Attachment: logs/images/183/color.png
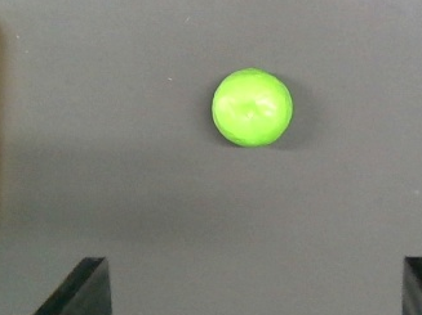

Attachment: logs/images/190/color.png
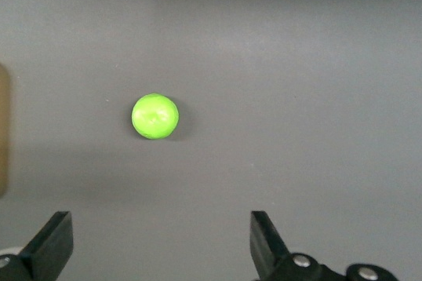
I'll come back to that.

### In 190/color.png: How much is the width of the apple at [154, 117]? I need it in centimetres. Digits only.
7.8

